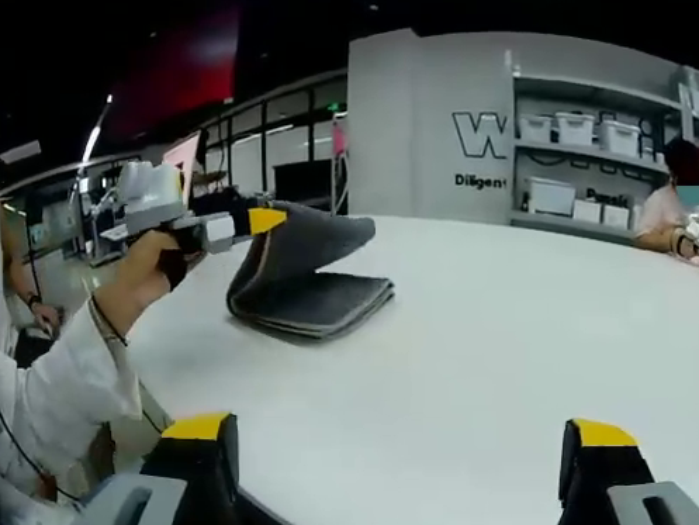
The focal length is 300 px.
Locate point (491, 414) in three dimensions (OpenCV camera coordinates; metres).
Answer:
(0.116, 0.127, 0.204)

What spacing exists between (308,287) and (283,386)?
190mm

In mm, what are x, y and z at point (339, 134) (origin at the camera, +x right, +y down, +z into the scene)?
(-131, -1314, 2862)

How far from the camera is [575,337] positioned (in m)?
0.292

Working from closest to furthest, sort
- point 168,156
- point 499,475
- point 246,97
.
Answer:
point 499,475 < point 168,156 < point 246,97

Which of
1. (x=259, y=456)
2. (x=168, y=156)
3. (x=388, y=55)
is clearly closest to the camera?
(x=259, y=456)

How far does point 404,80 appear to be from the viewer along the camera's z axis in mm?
2592

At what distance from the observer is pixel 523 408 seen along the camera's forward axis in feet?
0.660

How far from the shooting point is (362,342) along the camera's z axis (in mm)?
338

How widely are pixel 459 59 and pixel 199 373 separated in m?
3.218

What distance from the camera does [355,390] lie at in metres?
0.256

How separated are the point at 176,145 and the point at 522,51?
2.979 meters

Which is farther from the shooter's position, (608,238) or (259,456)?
(608,238)

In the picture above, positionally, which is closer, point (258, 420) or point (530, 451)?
point (530, 451)

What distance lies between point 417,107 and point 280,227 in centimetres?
289.6

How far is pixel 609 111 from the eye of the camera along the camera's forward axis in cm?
166.2

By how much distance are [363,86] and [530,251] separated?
2804 mm

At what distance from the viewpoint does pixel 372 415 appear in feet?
0.727

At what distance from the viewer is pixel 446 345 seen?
0.316 m

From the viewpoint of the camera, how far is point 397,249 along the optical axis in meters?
0.755

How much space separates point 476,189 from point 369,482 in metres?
2.873

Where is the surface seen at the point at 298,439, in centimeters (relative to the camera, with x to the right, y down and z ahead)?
(-4.4, 13.6, 20.0)

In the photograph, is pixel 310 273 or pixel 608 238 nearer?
pixel 310 273
